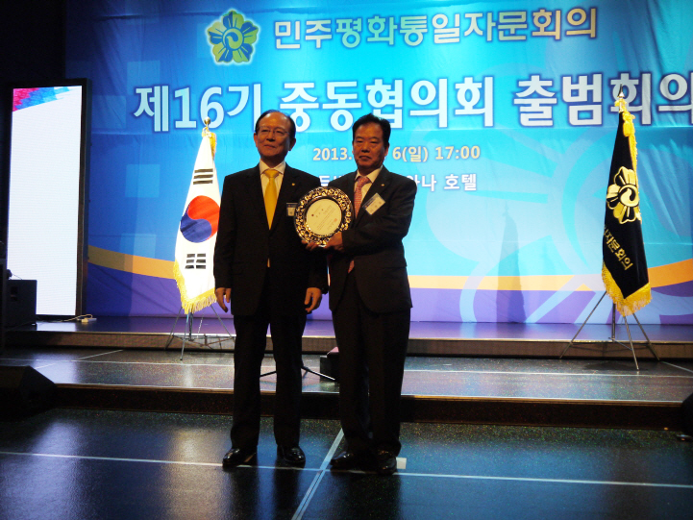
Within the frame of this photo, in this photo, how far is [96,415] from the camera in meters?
3.01

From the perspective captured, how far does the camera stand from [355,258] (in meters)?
2.22

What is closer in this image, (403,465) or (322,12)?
(403,465)

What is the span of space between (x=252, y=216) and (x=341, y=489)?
109 cm

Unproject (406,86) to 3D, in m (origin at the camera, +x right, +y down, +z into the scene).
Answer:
(0.60, -1.77, 5.75)

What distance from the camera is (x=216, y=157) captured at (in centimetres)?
604

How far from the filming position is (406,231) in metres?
2.23

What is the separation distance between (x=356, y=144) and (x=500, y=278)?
3.75 metres

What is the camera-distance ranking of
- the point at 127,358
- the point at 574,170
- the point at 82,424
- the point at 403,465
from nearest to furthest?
the point at 403,465 < the point at 82,424 < the point at 127,358 < the point at 574,170

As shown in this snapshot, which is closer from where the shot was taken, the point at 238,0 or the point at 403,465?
the point at 403,465

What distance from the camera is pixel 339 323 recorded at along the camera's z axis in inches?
88.7

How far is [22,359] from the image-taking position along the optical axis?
4111mm

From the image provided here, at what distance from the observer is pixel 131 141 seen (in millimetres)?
6154

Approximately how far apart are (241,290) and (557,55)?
15.4 feet

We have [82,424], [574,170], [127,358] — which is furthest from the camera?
[574,170]

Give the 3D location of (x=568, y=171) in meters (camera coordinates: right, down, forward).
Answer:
(2.19, -0.87, 5.58)

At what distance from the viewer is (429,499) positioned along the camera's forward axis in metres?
1.95

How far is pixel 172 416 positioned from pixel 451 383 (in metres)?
1.56

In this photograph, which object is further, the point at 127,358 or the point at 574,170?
the point at 574,170

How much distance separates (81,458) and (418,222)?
4014 mm

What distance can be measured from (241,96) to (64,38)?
219 centimetres

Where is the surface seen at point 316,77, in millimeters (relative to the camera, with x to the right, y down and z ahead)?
(-310, -1900, 5895)

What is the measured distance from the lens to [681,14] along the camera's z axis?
18.0 feet
